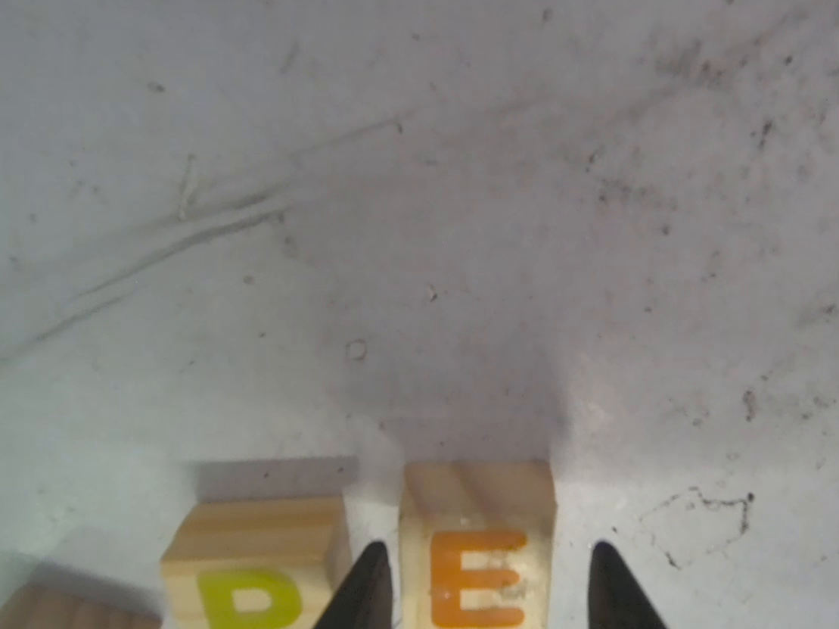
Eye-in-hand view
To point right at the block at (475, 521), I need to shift 0 centimetres left and 1 centimetre up.
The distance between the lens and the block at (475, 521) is 9 centimetres.
